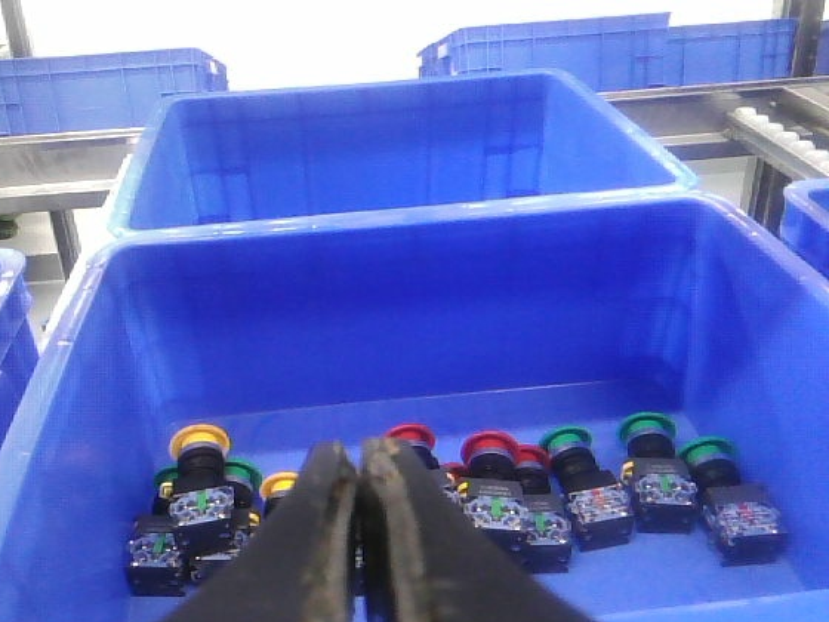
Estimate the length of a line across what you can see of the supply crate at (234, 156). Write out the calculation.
Physical size ≈ 43.0 cm
Edge pixels: (127, 170), (634, 124)
Apparent size = √((634 - 127)² + (170 - 124)²) = 509 px
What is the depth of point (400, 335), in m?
0.539
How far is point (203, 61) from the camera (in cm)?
149.0
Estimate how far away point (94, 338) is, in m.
0.425
